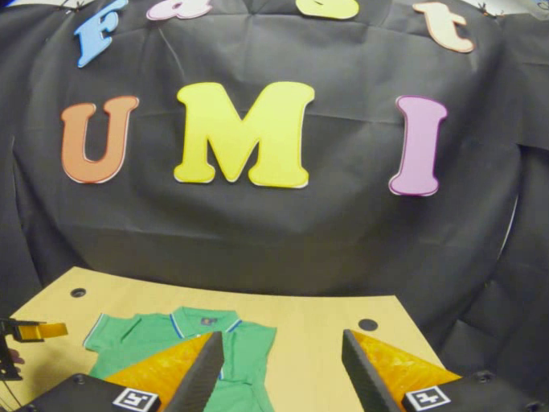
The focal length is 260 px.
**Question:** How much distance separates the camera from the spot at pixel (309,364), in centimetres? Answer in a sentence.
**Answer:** The estimated depth of the spot at pixel (309,364) from the camera is 44.0 centimeters.

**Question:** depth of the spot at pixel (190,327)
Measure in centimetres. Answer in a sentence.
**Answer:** Seen from the camera, the spot at pixel (190,327) lies at a depth of 53.0 centimeters.

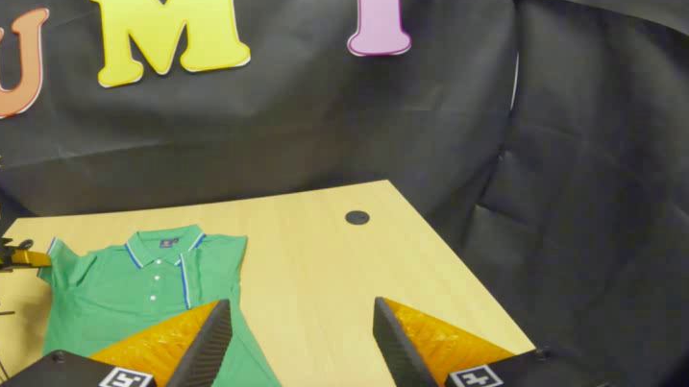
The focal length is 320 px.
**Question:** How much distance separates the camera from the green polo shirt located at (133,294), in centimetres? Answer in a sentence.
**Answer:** The estimated depth of the green polo shirt located at (133,294) from the camera is 42.0 centimeters.

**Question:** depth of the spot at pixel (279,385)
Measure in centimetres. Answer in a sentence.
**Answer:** Seen from the camera, the spot at pixel (279,385) lies at a depth of 31.9 centimeters.

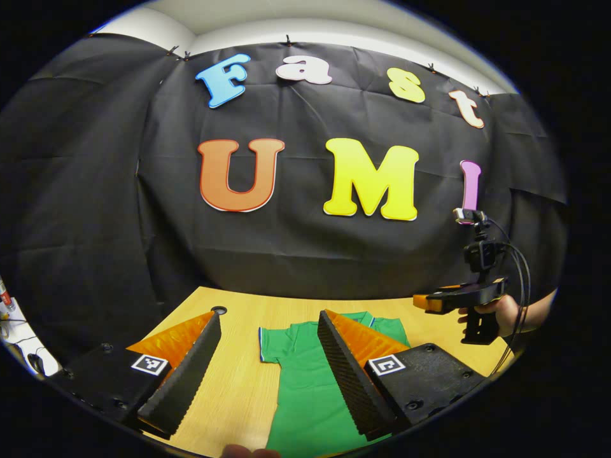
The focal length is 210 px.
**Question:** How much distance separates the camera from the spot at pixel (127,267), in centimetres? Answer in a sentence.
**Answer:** The estimated depth of the spot at pixel (127,267) from the camera is 49.8 centimeters.

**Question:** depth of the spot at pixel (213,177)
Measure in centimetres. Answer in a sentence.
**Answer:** Seen from the camera, the spot at pixel (213,177) lies at a depth of 62.8 centimeters.

